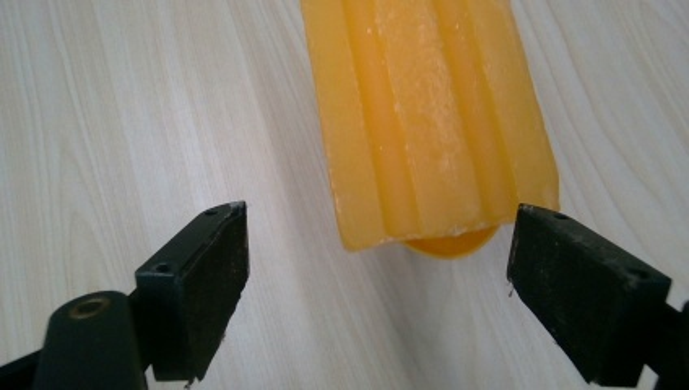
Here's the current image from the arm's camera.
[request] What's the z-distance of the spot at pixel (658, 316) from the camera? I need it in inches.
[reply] Close to 2.4 inches.
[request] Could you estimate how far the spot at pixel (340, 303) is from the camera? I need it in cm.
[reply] That's 18.7 centimetres.
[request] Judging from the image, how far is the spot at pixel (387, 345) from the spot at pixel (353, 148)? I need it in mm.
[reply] roughly 119 millimetres
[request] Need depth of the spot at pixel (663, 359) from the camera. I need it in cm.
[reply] About 6.0 centimetres.
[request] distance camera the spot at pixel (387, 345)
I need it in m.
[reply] Approximately 0.182 metres.
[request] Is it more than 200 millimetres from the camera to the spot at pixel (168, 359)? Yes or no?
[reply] No
